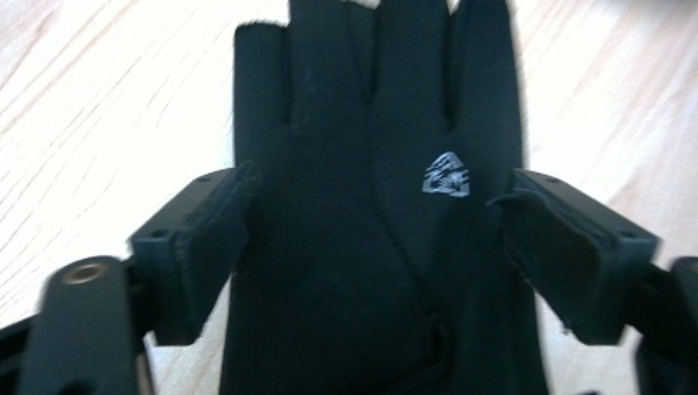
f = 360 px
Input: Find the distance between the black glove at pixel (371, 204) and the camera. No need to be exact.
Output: approximately 0.12m
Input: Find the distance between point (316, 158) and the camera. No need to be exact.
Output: approximately 0.13m
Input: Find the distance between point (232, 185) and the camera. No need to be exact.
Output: approximately 0.09m
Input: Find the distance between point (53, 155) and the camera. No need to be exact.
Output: approximately 0.13m
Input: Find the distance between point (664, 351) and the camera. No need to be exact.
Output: approximately 0.06m
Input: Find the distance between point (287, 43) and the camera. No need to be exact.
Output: approximately 0.14m
